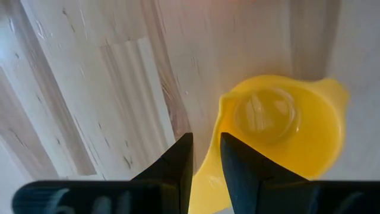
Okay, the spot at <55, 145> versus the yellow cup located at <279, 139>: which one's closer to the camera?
The yellow cup located at <279, 139>.
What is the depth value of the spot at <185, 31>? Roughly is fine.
13 centimetres.
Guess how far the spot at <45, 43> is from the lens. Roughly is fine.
15 centimetres.
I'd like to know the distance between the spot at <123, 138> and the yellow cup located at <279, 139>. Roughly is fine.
13 centimetres.
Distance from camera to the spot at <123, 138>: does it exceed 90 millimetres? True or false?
True.
